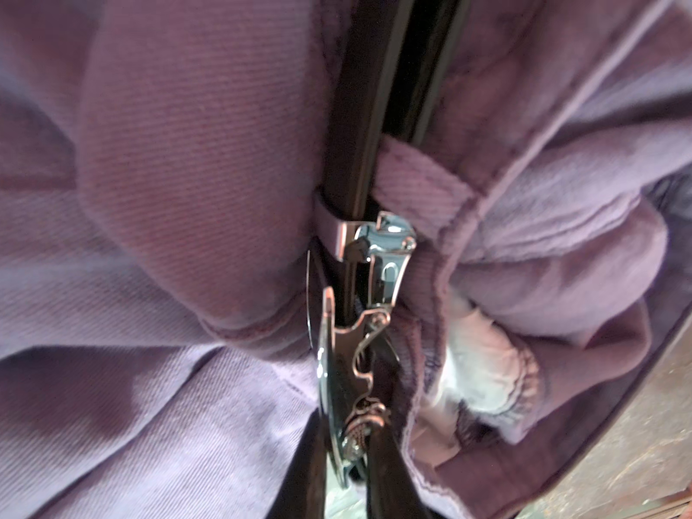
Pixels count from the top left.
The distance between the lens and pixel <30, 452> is 0.083 metres.
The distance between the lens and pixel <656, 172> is 0.073 metres.
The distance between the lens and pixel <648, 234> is 0.091 metres.
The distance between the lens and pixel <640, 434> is 0.312 metres.
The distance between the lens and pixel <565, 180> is 0.071 metres.
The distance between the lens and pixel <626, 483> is 0.350 metres.
